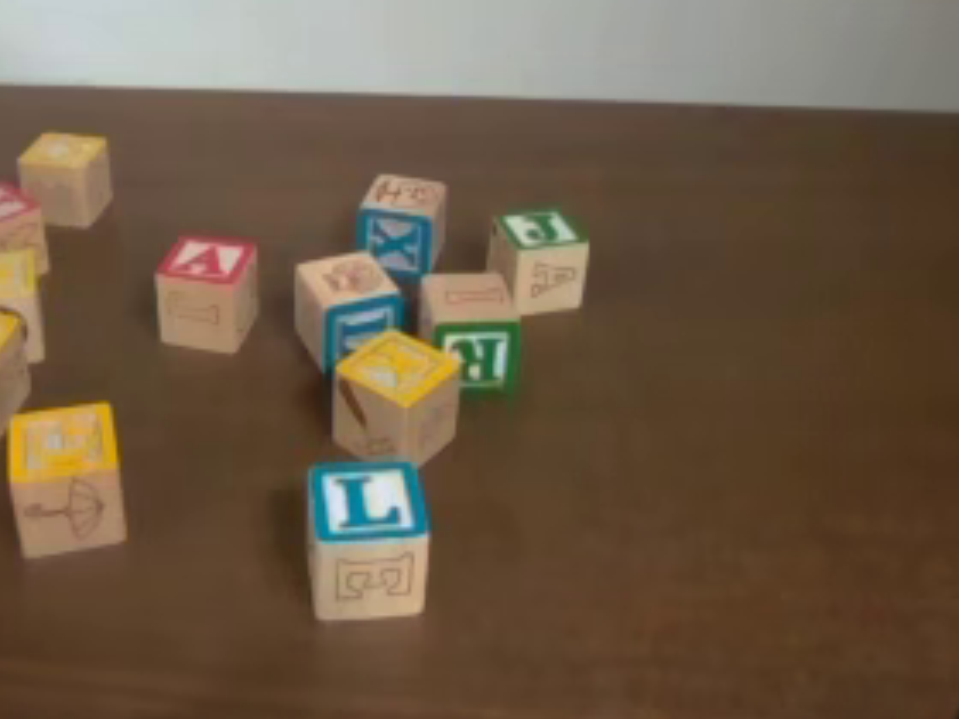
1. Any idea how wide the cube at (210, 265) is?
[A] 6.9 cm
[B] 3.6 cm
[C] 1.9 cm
B
